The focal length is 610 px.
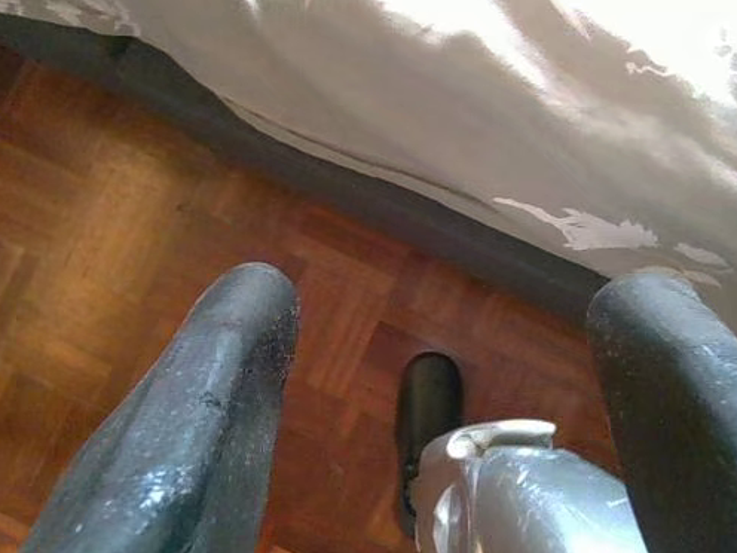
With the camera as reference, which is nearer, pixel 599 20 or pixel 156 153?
pixel 599 20

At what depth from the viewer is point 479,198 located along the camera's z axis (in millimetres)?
365

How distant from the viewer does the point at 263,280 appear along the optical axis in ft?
0.316

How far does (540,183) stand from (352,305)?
1.323ft

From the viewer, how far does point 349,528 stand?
0.695 metres

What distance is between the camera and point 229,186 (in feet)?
2.329

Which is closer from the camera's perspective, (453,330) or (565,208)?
(565,208)

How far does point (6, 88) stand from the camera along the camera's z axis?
0.720 metres

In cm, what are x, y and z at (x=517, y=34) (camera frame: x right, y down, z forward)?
(6.4, -10.3, 25.1)

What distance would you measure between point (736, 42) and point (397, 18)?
0.460ft

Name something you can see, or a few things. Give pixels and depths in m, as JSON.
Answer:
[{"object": "wooden floor", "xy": [70, 214], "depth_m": 0.716}]

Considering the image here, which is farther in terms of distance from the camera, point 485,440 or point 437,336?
point 437,336

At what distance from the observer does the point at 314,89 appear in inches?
12.67

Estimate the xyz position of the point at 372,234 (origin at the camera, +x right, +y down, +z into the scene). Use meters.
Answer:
(0.004, -0.050, 0.707)

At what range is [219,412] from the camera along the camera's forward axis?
0.065m

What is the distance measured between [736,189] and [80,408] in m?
0.705

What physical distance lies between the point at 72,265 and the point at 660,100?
26.24 inches

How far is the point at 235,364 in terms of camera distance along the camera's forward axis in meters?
0.072
